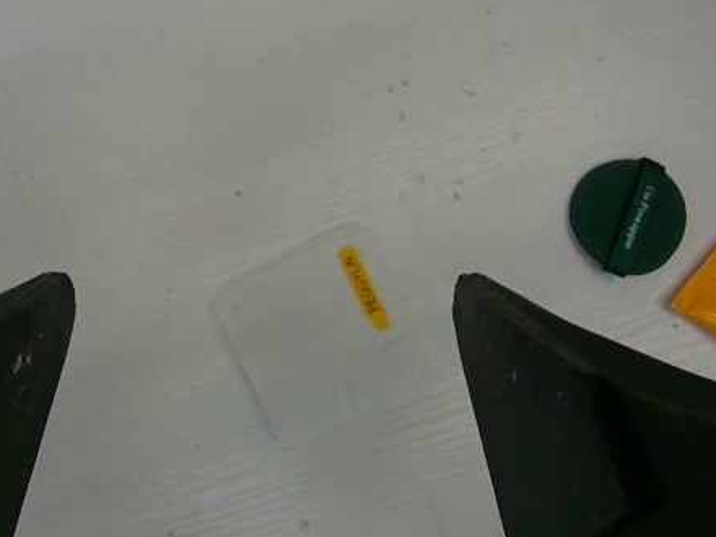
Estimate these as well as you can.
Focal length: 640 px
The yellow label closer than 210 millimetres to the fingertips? Yes
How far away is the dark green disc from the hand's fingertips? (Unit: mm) 207
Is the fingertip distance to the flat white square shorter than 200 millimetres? Yes
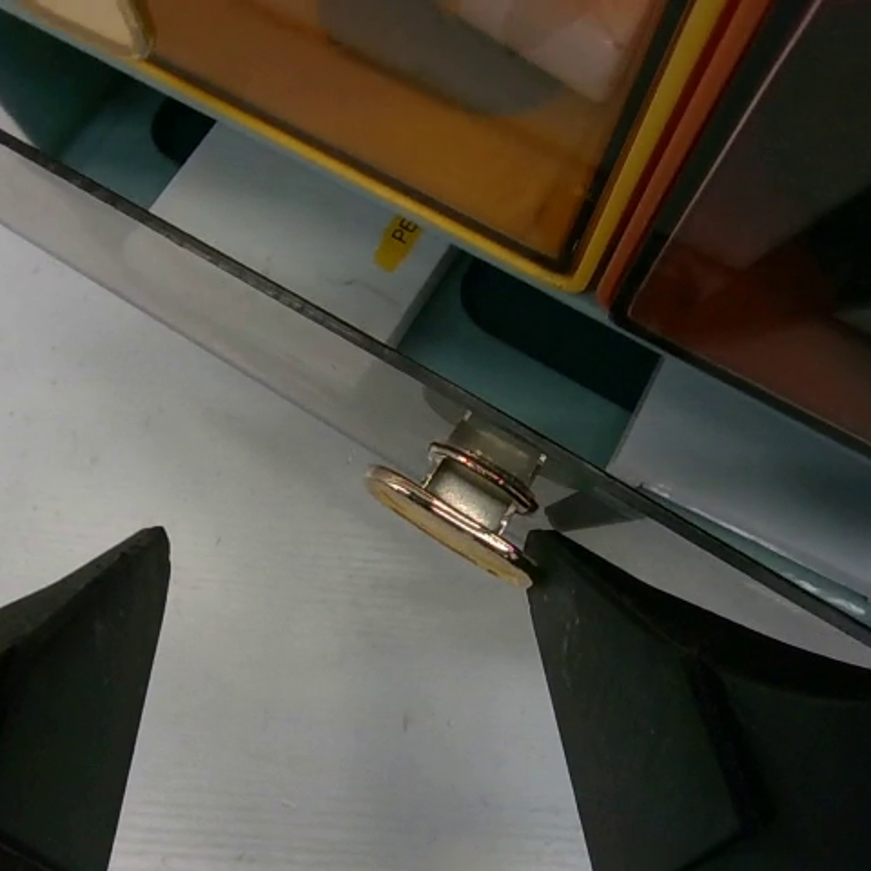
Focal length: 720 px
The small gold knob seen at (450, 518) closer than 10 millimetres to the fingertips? No
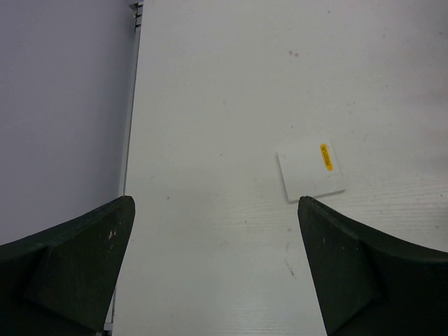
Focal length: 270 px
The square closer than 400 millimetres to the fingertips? Yes
